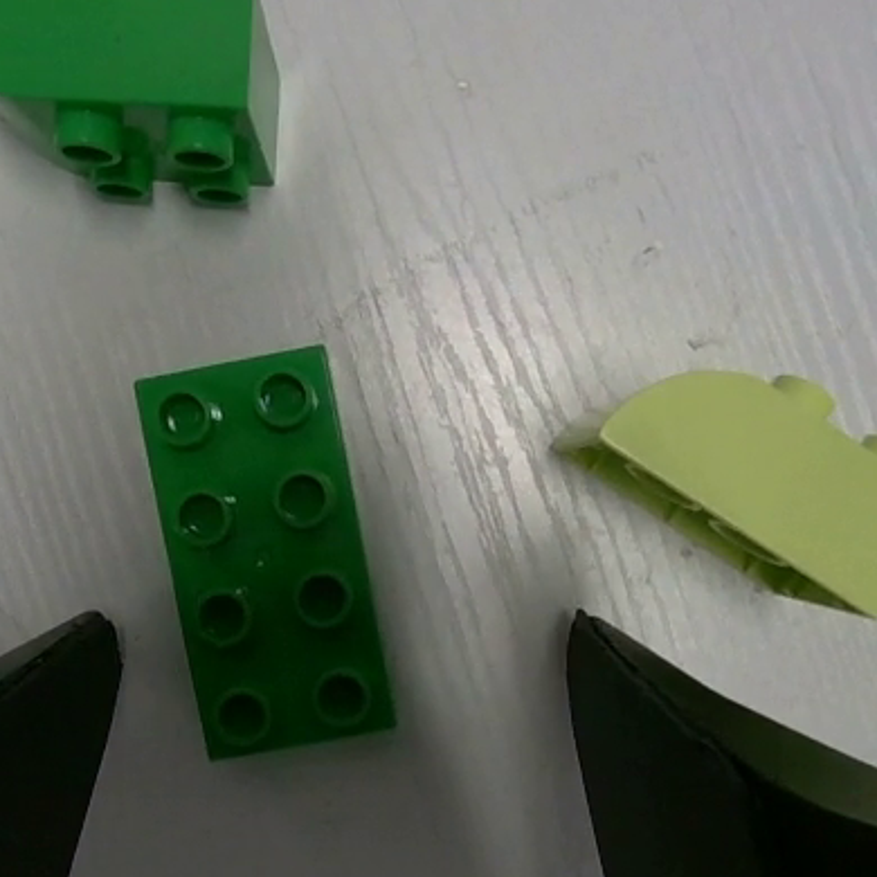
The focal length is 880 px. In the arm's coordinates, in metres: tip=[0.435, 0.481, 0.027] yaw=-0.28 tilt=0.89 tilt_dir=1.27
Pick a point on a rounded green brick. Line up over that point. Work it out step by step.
Rounded green brick: at (97, 64)
Spot straight below the gripper: (341, 635)
Offset right in the picture ~ -0.032 m
Offset up in the picture ~ 0.079 m
Picture right, in the arm's axes = (cos(yaw), sin(yaw)) = (cos(-0.28), sin(-0.28)) = (0.961, -0.276)
Picture up, in the arm's axes = (-sin(yaw), cos(yaw)) = (0.276, 0.961)
Move = offset right * picture right + offset up * picture up = -0.032 * (0.961, -0.276) + 0.079 * (0.276, 0.961) = (-0.009, 0.085) m
Goal = tip + move = (0.435, 0.481) + (-0.009, 0.085) = (0.426, 0.566) m
Distance to move = sqrt((-0.009)**2 + 0.085**2) = 0.085 m
Lined up before the move (within 0.02 m)? 0.085 >= 0.02, so no
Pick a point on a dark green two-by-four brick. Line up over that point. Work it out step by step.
Dark green two-by-four brick: at (266, 552)
Spot straight below the gripper: (341, 635)
Offset right in the picture ~ -0.011 m
Offset up in the picture ~ 0.014 m
Picture right, in the arm's axes = (cos(yaw), sin(yaw)) = (cos(-0.28), sin(-0.28)) = (0.961, -0.276)
Picture up, in the arm's axes = (-sin(yaw), cos(yaw)) = (0.276, 0.961)
Move = offset right * picture right + offset up * picture up = -0.011 * (0.961, -0.276) + 0.014 * (0.276, 0.961) = (-0.007, 0.016) m
Goal = tip + move = (0.435, 0.481) + (-0.007, 0.016) = (0.428, 0.497) m
Distance to move = sqrt((-0.007)**2 + 0.016**2) = 0.017 m
Lined up before the move (within 0.02 m)? 0.017 < 0.02, so yes
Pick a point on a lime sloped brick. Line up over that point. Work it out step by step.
Lime sloped brick: at (772, 491)
Spot straight below the gripper: (341, 635)
Offset right in the picture ~ 0.059 m
Offset up in the picture ~ 0.024 m
Picture right, in the arm's axes = (cos(yaw), sin(yaw)) = (cos(-0.28), sin(-0.28)) = (0.961, -0.276)
Picture up, in the arm's axes = (-sin(yaw), cos(yaw)) = (0.276, 0.961)
Move = offset right * picture right + offset up * picture up = 0.059 * (0.961, -0.276) + 0.024 * (0.276, 0.961) = (0.063, 0.007) m
Goal = tip + move = (0.435, 0.481) + (0.063, 0.007) = (0.498, 0.488) m
Distance to move = sqrt(0.063**2 + 0.007**2) = 0.063 m
Lined up before the move (within 0.02 m)? 0.063 >= 0.02, so no
